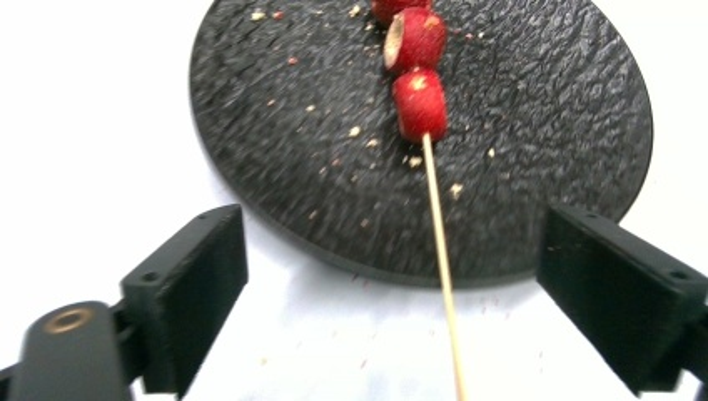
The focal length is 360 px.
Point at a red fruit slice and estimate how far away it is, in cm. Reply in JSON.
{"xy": [414, 45], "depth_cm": 15.6}
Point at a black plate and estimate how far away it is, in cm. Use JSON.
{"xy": [546, 91], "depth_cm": 17.6}
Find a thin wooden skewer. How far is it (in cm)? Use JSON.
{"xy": [441, 246], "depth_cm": 12.8}
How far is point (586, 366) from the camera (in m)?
0.136
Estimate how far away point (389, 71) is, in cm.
17.7
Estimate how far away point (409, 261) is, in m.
0.127
